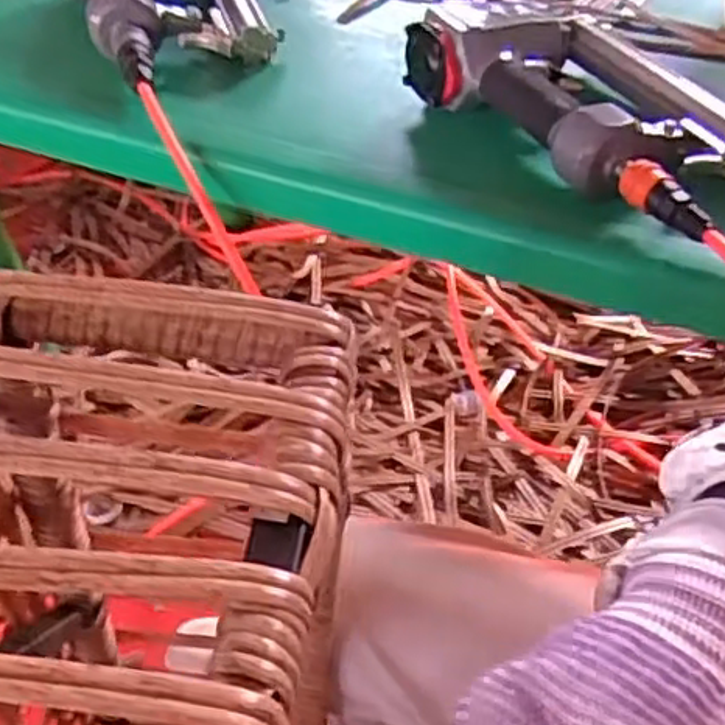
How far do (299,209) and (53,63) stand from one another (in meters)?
0.278

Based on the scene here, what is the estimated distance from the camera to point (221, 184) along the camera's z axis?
0.703m

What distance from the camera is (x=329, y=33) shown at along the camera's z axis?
819mm

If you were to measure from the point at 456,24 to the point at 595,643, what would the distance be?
0.545m

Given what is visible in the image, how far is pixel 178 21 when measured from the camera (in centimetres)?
79.9

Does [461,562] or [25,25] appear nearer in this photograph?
[461,562]

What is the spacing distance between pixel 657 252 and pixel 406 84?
0.254 meters

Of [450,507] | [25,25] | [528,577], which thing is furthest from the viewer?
[450,507]

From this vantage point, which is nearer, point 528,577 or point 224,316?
point 224,316

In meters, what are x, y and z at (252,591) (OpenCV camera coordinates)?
(-0.028, 0.060, 0.241)

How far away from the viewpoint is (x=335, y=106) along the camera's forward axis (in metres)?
0.721

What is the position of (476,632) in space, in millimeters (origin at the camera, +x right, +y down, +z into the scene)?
(58, 136, 453)

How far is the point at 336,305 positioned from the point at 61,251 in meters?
0.465

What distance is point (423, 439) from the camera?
43.35 inches

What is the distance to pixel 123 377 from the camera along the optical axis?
293 millimetres

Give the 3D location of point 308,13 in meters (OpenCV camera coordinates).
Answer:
(-0.043, -0.306, 0.857)

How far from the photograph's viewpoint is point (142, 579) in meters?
0.240

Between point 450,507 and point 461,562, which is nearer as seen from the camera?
point 461,562

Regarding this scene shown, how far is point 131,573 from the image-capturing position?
0.793 feet

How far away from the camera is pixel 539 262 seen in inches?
23.42

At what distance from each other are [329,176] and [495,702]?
49.1 cm

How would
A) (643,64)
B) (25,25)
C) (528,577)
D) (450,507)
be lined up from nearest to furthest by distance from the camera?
1. (528,577)
2. (643,64)
3. (25,25)
4. (450,507)

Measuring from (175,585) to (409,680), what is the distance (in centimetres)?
25.0
